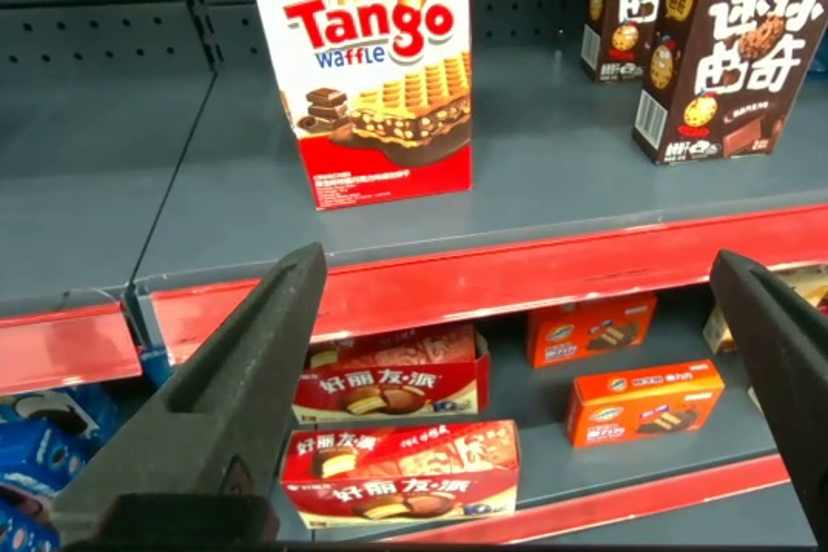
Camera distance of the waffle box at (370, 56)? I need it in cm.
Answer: 26.7
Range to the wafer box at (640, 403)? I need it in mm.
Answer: 567
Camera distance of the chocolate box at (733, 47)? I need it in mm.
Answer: 287
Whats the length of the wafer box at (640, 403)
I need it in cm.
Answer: 17.7
